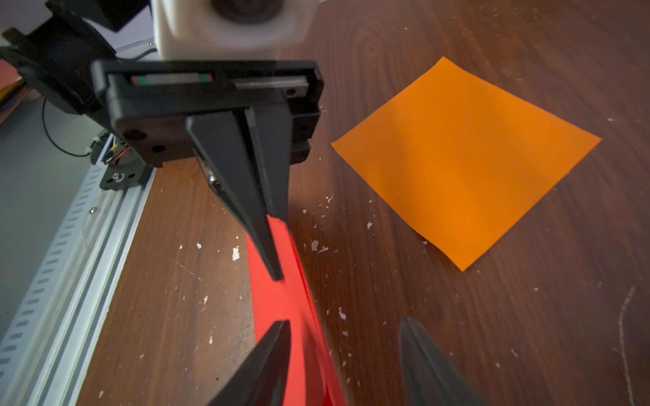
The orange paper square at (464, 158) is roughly 19.6 centimeters across.
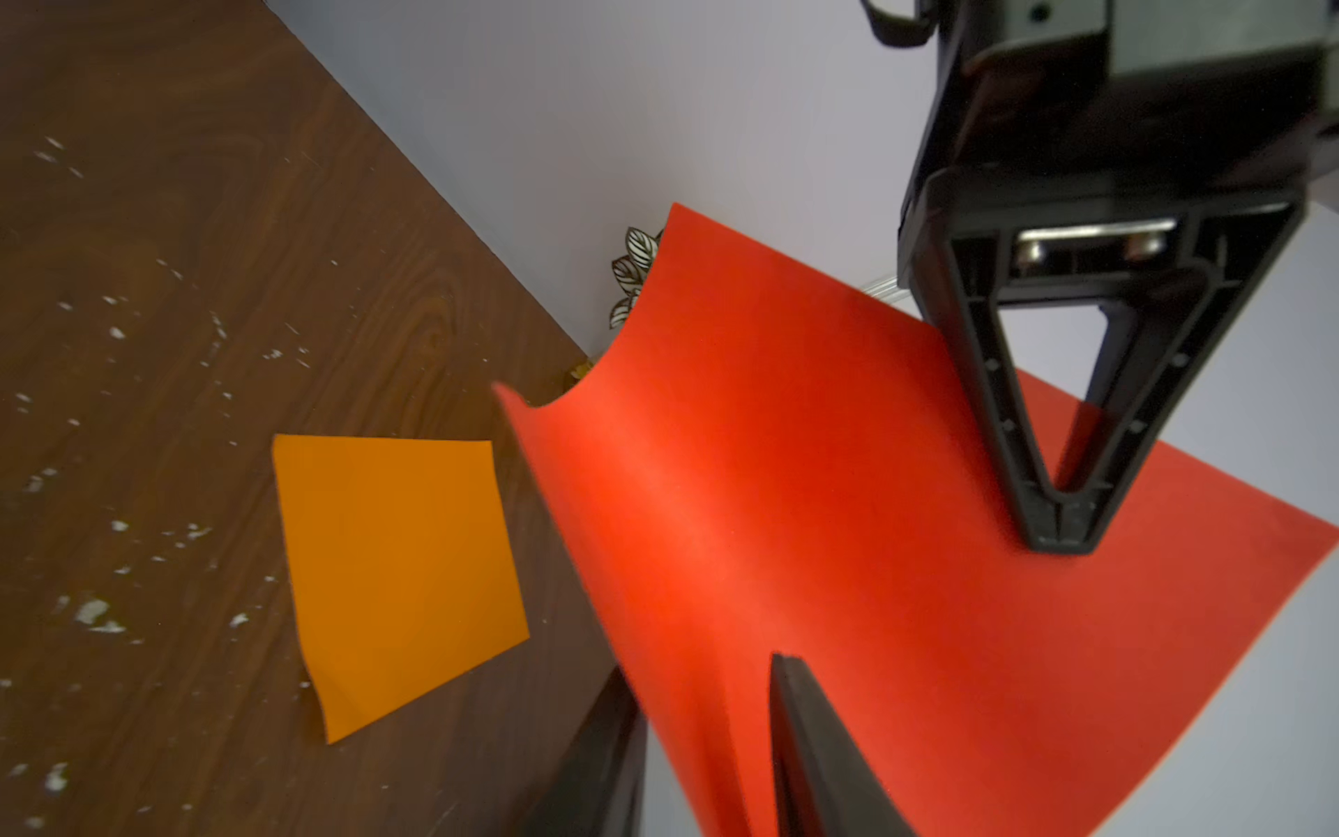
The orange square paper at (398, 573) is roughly 20.7 centimeters across.
